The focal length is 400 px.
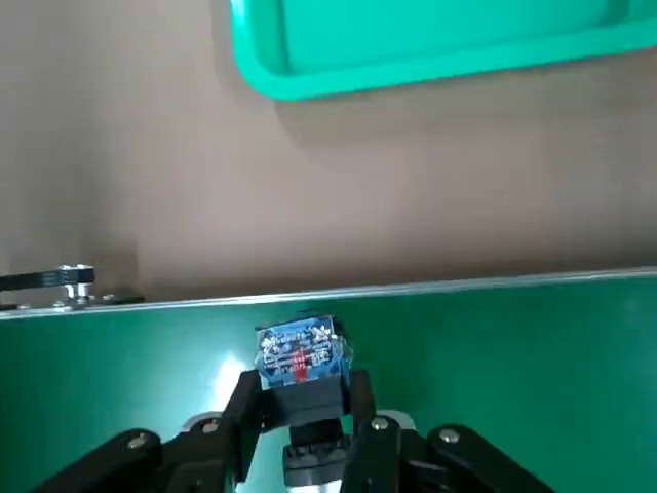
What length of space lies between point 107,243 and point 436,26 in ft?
0.918

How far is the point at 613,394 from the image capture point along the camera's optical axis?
180mm

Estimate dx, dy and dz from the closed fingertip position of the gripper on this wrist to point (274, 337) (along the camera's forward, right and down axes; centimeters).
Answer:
(0.0, -1.3, -2.0)

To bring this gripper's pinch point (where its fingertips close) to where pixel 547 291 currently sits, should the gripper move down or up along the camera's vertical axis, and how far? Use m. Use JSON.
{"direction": "up", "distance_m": 0.035}

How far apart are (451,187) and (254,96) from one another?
15.0cm

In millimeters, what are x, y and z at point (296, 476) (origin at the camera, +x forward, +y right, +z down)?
(136, -12, 79)

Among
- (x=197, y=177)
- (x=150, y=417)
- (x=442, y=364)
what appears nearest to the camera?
(x=442, y=364)

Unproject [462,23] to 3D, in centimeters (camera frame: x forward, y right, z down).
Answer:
(25.2, 8.5, -14.4)

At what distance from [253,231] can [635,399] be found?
23.1 centimetres

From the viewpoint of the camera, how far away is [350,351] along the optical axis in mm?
157

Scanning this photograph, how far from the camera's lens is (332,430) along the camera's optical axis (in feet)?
0.475

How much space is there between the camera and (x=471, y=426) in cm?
19.0

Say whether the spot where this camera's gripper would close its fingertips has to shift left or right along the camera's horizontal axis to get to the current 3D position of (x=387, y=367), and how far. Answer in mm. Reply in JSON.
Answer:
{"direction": "right", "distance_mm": 37}

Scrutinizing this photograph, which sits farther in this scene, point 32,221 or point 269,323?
point 32,221

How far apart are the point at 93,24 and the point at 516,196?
33.2 cm

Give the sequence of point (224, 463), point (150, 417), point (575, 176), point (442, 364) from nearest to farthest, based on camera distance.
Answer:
point (224, 463)
point (442, 364)
point (150, 417)
point (575, 176)

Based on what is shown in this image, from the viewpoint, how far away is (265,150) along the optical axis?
27.7cm

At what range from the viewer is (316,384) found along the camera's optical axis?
0.474 ft

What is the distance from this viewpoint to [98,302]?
0.266 meters

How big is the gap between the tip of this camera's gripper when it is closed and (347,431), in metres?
0.026

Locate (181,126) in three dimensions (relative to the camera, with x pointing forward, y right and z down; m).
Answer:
(0.288, -0.108, -0.089)

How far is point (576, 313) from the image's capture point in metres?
0.181

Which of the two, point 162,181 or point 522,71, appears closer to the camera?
point 522,71

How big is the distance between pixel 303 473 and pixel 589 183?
23.2cm

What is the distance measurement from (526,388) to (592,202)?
0.427 feet

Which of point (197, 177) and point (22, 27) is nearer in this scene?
point (197, 177)

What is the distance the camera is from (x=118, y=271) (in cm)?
29.8
